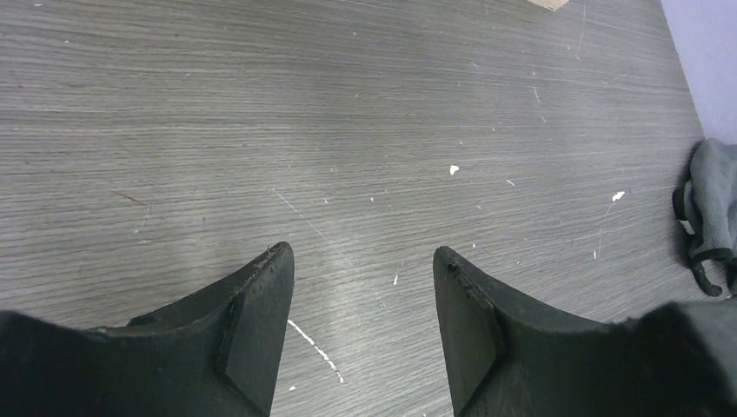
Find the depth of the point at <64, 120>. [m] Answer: 0.187 metres
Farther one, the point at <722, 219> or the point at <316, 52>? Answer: The point at <722, 219>
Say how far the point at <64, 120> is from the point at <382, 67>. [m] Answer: 0.207 metres
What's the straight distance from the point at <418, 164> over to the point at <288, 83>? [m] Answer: 0.110 metres
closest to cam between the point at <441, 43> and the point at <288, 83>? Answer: The point at <288, 83>
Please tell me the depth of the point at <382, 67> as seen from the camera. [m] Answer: 0.293 metres
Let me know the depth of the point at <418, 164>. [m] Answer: 0.288 metres
